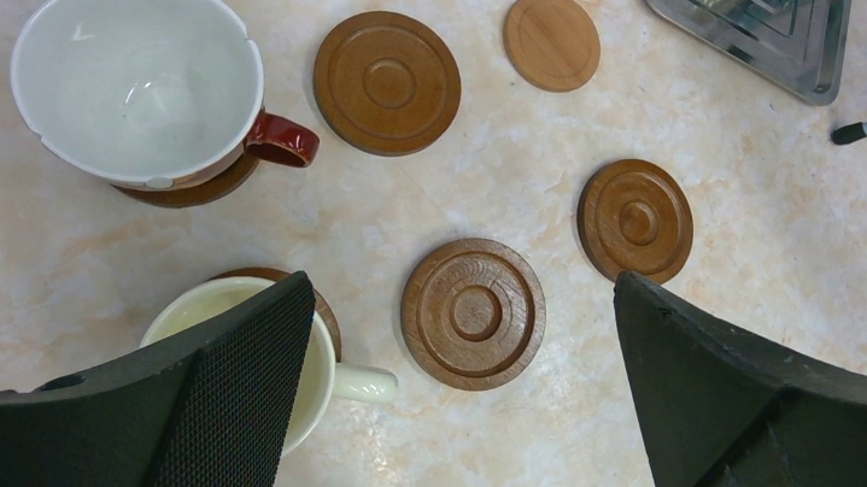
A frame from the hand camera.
Would you say the cream mug seen at (136, 64) is less than 5 inches from the gripper's fingertips?
Answer: nope
